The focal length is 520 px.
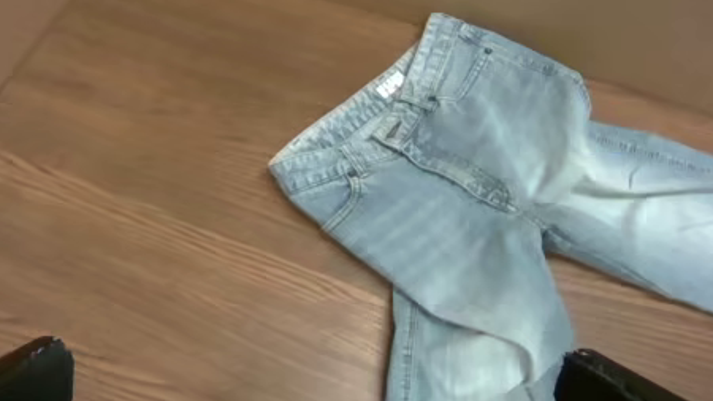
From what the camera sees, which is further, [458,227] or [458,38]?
[458,38]

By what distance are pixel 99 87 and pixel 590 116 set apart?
63.4 centimetres

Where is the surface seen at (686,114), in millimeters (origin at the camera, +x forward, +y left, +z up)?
(696, -430, 112)

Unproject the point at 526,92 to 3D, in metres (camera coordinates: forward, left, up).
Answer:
(0.637, -0.206, 0.131)

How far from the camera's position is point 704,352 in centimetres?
57.4

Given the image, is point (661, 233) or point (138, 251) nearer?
point (138, 251)

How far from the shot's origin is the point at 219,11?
2.292 ft

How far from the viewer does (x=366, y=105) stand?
0.639m

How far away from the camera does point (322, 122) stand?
62.6cm

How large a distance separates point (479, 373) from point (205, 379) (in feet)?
0.916

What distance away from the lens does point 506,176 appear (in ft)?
2.050

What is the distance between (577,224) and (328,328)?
1.027 ft

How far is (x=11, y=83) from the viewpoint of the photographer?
62.6 cm

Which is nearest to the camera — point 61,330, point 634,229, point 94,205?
point 61,330

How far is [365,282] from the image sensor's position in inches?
22.38

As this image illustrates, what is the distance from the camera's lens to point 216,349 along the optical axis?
1.723ft

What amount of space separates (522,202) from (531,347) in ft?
0.542

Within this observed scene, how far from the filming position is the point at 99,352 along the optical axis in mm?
512

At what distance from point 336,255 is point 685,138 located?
0.474 meters

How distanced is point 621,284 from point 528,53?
11.56 inches

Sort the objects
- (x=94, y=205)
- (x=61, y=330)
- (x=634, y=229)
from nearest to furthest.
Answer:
(x=61, y=330) < (x=94, y=205) < (x=634, y=229)

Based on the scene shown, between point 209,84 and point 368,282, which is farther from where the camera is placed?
point 209,84

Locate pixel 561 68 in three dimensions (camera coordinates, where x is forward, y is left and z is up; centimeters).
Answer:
(63.0, -24.5, 15.8)
